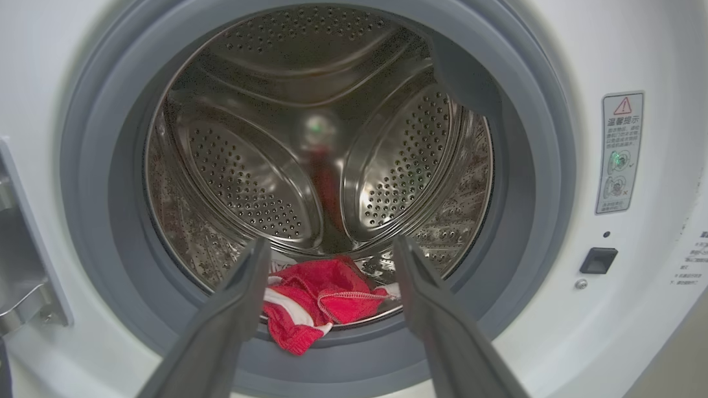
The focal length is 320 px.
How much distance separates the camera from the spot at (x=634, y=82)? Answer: About 19.3 cm.
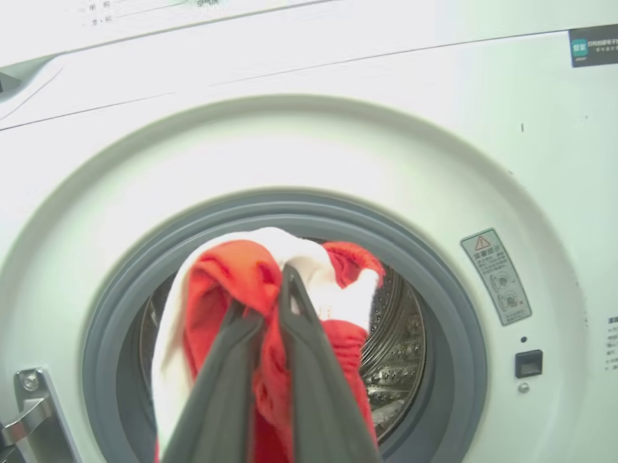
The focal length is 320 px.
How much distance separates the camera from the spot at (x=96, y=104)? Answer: About 19.0 cm.
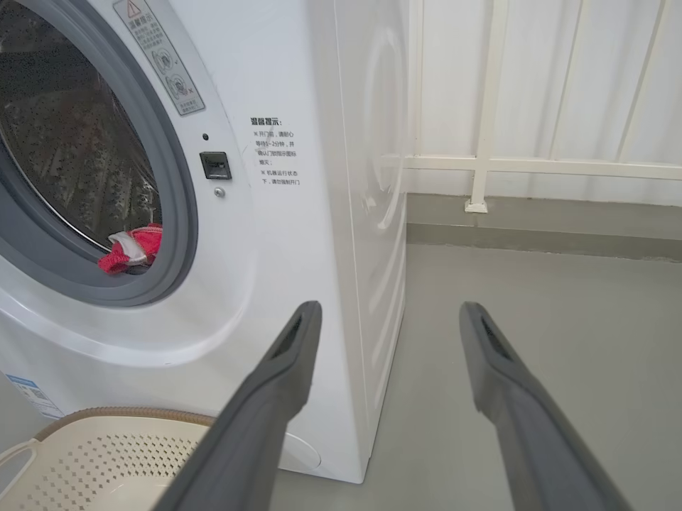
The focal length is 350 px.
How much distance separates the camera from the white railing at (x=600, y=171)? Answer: About 102.9 cm.
